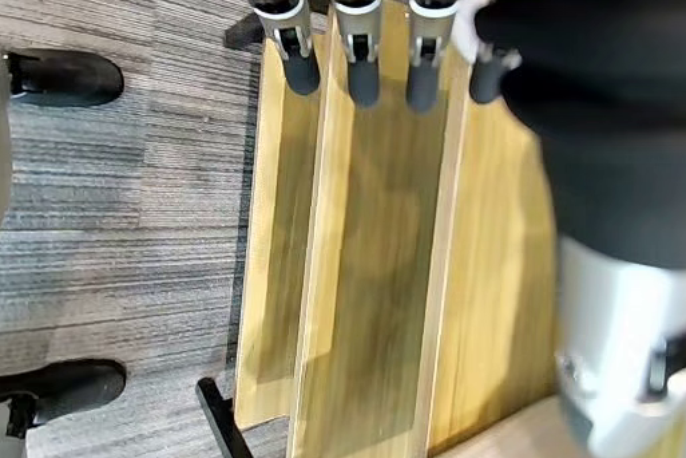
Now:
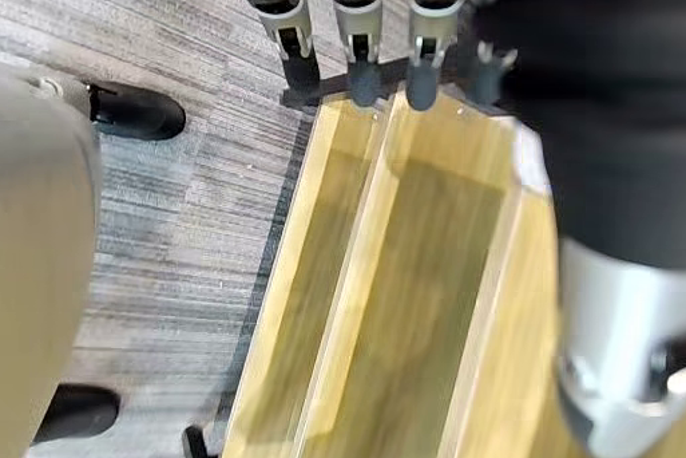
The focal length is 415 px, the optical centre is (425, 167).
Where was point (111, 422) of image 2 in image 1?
[121, 388]
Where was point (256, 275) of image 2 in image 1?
[237, 227]
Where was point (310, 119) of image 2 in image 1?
[260, 59]
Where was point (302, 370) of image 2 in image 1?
[300, 307]
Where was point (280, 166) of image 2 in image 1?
[238, 114]
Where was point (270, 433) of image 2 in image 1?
[280, 369]
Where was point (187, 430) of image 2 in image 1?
[200, 382]
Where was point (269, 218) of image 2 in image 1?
[239, 170]
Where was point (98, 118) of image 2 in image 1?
[25, 89]
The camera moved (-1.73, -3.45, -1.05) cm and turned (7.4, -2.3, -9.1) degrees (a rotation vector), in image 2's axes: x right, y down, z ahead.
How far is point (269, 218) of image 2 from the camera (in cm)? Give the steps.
In image 1: (239, 170)
Lens distortion: small
Without the rotation = (239, 170) rotated by (-7.4, 2.3, 9.1) degrees = (255, 195)
Disparity in y = 195 - 218 = -23 px
Pixels from centre = 195 - 167 = 28 px
Depth = (focal length * move down - pixels from centre * move ahead) / disparity = (415 * (-3.45) - 28 * (-1.05)) / (-23) = (-1431.75 - (-29.4)) / (-23) = -1402.35 / (-23) = 61.0 cm
